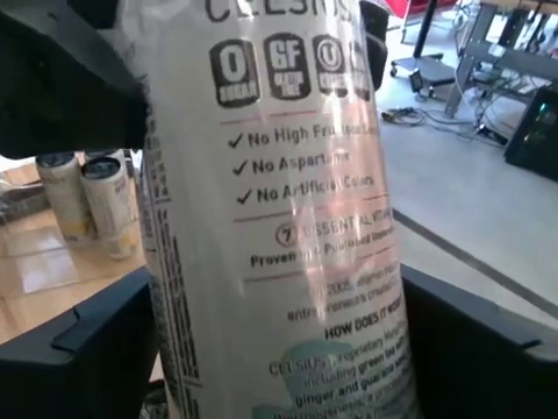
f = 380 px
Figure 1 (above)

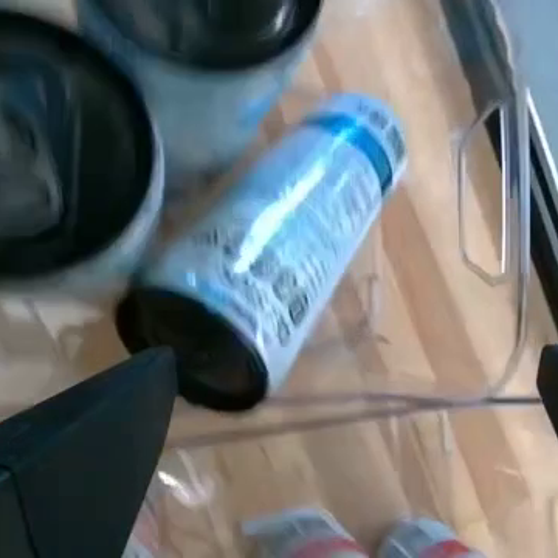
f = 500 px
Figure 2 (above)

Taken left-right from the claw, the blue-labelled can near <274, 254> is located 0.9 in to the left.
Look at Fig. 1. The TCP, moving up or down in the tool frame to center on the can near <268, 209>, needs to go 1.3 in up.
